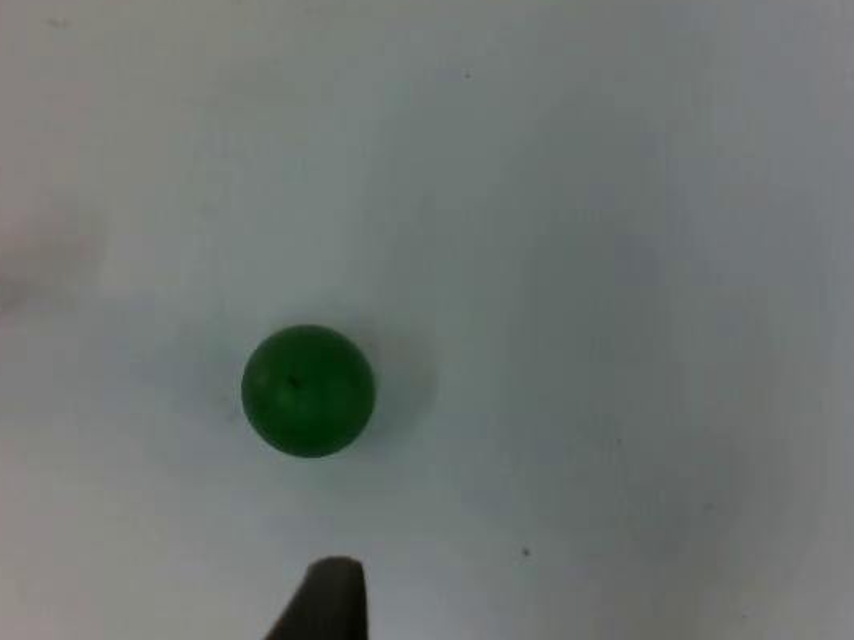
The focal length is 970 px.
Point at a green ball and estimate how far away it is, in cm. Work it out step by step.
Location: (308, 380)
Opposite edges: (241, 391), (374, 391)
Size in the image = 374 - 241 = 133 px
Actual size ≈ 4.4 cm
Depth = focal length · actual size / size in the image = 970 · 4.4 / 133 = 32.1 cm
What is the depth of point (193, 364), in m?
0.355
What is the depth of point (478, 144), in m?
0.368
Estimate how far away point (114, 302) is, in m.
0.361
